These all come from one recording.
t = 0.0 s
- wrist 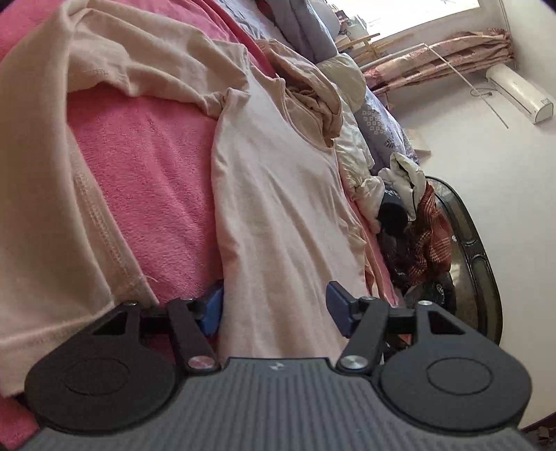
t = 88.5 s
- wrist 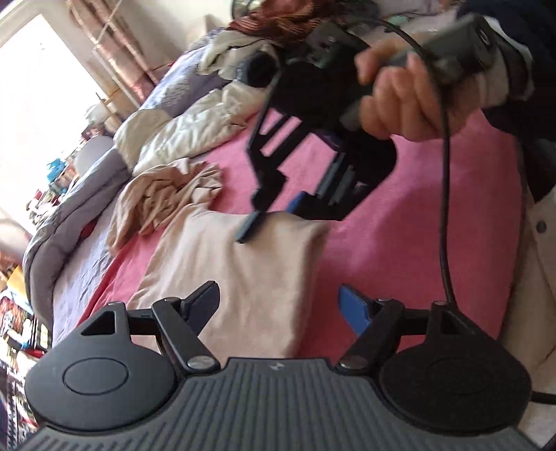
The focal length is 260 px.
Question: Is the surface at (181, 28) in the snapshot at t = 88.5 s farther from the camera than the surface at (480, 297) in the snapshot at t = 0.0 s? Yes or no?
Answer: Yes.

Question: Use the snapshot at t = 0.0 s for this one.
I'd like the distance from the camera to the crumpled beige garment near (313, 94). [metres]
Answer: 0.453 m.

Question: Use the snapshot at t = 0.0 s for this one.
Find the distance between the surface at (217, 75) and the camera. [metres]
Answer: 0.216 m.

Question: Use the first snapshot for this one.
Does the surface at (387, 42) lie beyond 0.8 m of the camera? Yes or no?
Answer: Yes.

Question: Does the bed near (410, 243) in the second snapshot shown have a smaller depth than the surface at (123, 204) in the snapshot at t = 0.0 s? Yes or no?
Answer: No.

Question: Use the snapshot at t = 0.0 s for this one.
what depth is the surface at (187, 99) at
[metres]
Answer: 0.174 m.

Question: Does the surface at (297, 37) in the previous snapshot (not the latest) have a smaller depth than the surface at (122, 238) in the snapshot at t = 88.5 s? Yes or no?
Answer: No.

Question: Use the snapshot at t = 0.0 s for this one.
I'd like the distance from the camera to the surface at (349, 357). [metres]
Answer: 0.062 m.

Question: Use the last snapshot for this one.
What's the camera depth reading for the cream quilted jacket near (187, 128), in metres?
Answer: 0.682 m.

